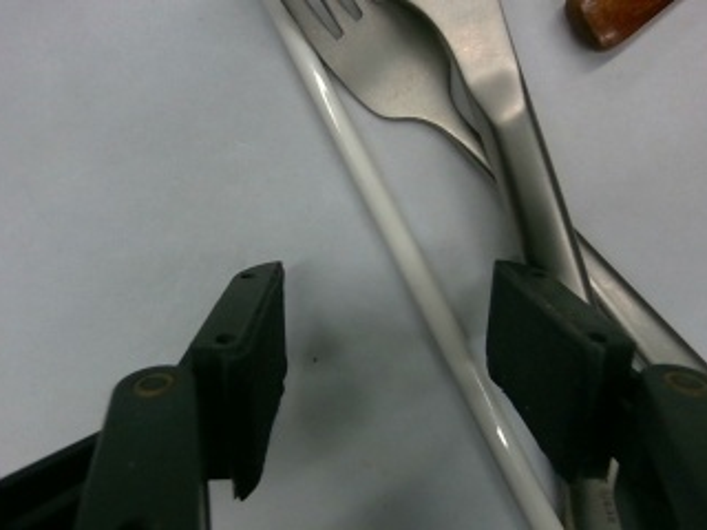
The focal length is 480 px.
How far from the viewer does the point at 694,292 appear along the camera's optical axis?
0.114m

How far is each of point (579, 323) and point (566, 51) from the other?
0.229ft

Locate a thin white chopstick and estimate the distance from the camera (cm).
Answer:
[378, 208], 11.1 cm

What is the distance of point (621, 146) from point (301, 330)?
0.281 ft

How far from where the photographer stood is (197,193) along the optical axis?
11.0cm

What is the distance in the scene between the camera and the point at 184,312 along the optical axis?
0.369 ft

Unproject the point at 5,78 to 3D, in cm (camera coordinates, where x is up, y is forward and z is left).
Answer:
(4.2, 10.7, 7.9)

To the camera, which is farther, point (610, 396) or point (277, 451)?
point (277, 451)

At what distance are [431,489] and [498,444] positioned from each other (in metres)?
0.020

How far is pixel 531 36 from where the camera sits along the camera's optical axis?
10.8 centimetres

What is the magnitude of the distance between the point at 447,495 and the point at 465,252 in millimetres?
60

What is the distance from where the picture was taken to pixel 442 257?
4.44 inches

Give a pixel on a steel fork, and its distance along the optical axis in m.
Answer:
(401, 76), 0.107 m

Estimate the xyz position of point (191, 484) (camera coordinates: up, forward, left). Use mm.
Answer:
(-22, 48, 17)

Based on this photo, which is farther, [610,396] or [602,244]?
[602,244]

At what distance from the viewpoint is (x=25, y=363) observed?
11.3 cm

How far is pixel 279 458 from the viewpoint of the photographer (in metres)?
0.116

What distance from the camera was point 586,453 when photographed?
0.069 meters
